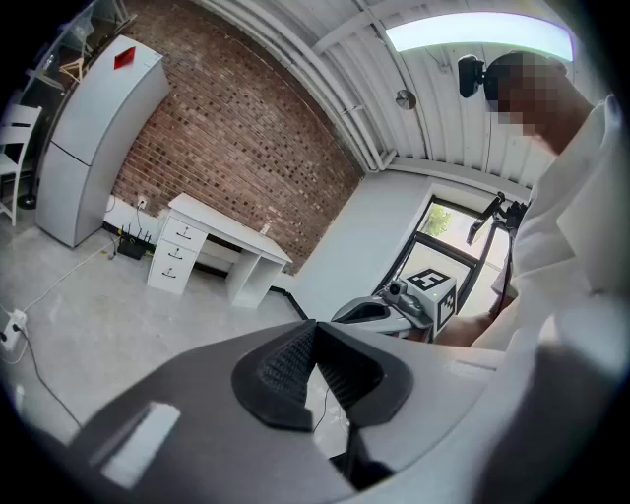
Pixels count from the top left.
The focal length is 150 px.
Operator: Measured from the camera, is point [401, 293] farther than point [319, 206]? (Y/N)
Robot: N
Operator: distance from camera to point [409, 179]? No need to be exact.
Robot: 193 centimetres
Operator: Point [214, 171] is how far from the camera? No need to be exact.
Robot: 127 centimetres
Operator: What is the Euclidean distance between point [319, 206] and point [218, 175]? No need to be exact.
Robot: 144 centimetres
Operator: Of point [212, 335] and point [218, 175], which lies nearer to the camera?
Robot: Point [212, 335]
